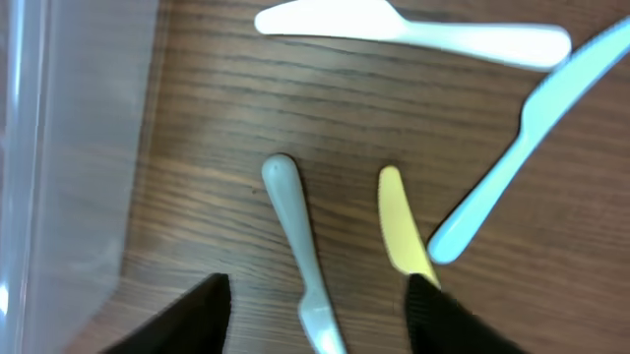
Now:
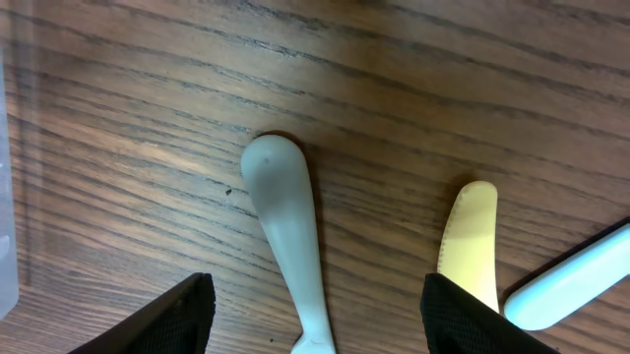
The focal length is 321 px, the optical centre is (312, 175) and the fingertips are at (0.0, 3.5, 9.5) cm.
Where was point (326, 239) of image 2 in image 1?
[313, 216]
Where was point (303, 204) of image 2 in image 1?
[298, 196]
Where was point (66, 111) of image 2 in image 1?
[166, 154]
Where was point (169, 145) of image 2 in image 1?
[221, 167]
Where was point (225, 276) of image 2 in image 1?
[253, 252]
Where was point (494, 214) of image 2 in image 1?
[404, 194]
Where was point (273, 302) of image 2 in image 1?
[284, 268]
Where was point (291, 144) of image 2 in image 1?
[288, 158]
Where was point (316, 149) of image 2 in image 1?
[302, 160]
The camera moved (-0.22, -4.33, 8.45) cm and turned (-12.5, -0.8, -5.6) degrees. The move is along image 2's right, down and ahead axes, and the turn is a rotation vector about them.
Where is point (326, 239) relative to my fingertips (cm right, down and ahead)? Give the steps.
Same point in image 1: (313, 216)
Lens distortion: small
With the camera's turn undone = (313, 216) rotated by (12.5, 0.8, 5.6) degrees = (317, 146)
Parallax in y = 146 − 239 = -93 px
Pixels from centre = 146 − 175 = -29 px
Depth = (focal length × move down − pixels from centre × move ahead) ÷ parallax = (321 × (-4.33) − (-29) × 8.45) ÷ (-93) = (-1389.93 − (-245.05)) ÷ (-93) = -1144.88 ÷ (-93) = 12.3 cm
Right of the camera = (x − centre x) × depth ÷ focal length = (326 − 312) × 12.3 ÷ 321 = 0.5 cm
Down from the camera = (y − centre y) × depth ÷ focal length = (239 − 175) × 12.3 ÷ 321 = 2.5 cm
From the fingertips = (right, down, depth) − fingertips = (0.5, 2.5, 12.3) − (0.0, 3.5, 9.5) = (0.5, -1.0, 2.8) cm
Between the fingers? no
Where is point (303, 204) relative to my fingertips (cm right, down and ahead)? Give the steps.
Same point in image 1: (298, 196)
Lens distortion: small
With the camera's turn undone = (298, 196) rotated by (12.5, 0.8, 5.6) degrees = (304, 124)
Parallax in y = 124 − 204 = -80 px
Pixels from centre = 124 − 175 = -51 px
Depth = (focal length × move down − pixels from centre × move ahead) ÷ parallax = (321 × (-4.33) − (-51) × 8.45) ÷ (-80) = (-1389.93 − (-430.95)) ÷ (-80) = -958.98 ÷ (-80) = 12.0 cm
Right of the camera = (x − centre x) × depth ÷ focal length = (303 − 312) × 12.0 ÷ 321 = -0.3 cm
Down from the camera = (y − centre y) × depth ÷ focal length = (204 − 175) × 12.0 ÷ 321 = 1.1 cm
From the fingertips = (right, down, depth) − fingertips = (-0.3, 1.1, 12.0) − (0.0, 3.5, 9.5) = (-0.3, -2.4, 2.5) cm
Between the fingers? no
